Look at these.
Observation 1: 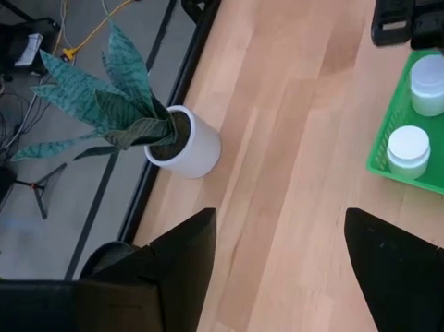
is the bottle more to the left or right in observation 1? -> right
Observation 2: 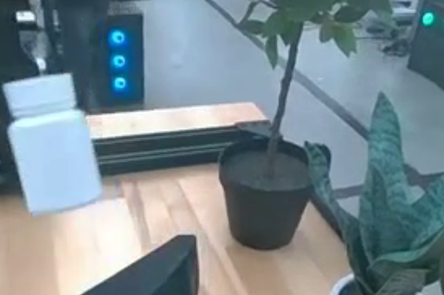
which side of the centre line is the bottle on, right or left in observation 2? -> left
